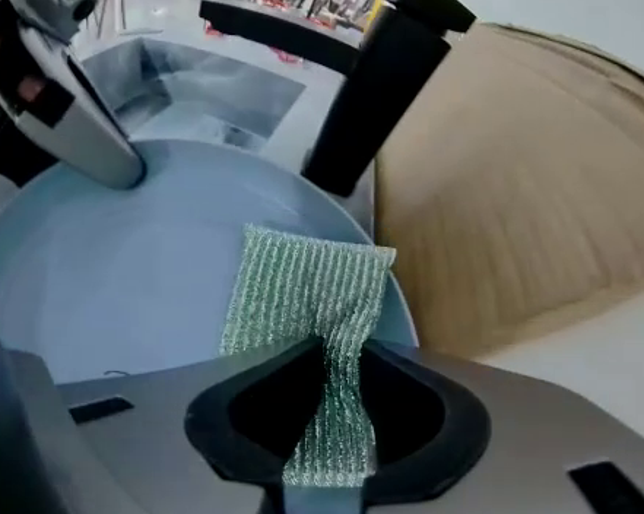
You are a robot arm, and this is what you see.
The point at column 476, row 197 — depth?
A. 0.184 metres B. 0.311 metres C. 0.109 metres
C.
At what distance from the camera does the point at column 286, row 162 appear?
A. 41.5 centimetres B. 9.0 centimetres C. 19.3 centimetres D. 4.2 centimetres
C.
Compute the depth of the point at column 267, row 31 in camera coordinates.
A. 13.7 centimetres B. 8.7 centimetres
B.
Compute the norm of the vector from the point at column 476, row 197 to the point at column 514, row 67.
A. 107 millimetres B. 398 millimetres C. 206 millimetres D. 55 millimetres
A.
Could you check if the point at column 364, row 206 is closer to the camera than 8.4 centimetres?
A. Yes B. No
B.
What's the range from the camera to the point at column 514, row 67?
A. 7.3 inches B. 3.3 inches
B.
